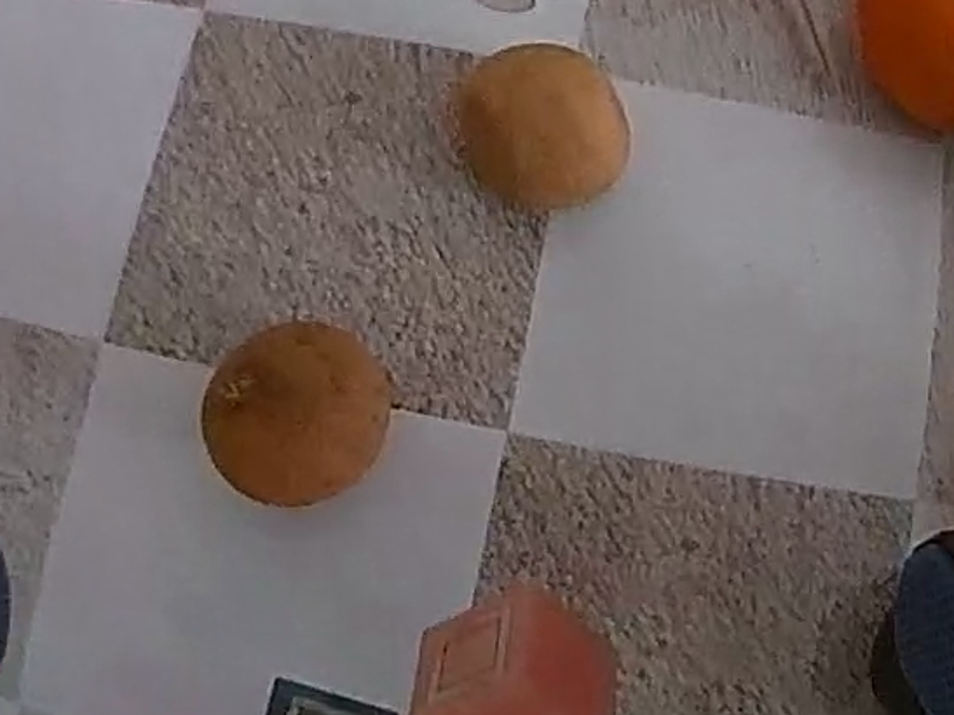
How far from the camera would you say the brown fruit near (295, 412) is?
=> Roughly 141 mm from the viewpoint.
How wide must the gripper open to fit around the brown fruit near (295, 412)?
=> 27 mm wide.
